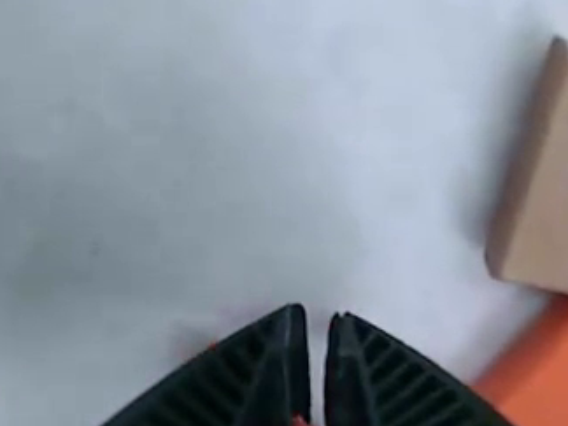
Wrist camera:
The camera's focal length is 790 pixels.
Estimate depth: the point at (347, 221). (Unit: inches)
5 inches
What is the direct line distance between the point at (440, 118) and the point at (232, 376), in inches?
2 inches
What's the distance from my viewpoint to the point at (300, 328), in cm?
12 centimetres
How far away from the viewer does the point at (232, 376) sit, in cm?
11 centimetres
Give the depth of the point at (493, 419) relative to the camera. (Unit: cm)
10 centimetres
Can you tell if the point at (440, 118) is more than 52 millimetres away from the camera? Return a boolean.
True
